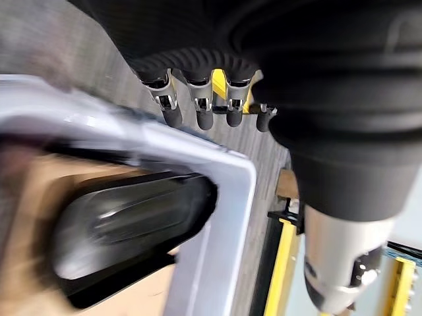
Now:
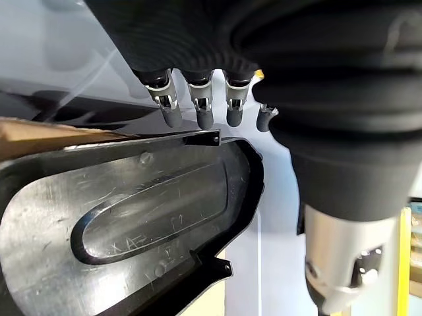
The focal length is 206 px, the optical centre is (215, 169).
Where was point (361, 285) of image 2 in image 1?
on the gripper
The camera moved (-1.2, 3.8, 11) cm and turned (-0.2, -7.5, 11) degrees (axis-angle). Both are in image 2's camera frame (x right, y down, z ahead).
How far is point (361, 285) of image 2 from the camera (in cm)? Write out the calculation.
In image 1: it moves with the camera, so can't triangulate
Depth: about 7.1 cm
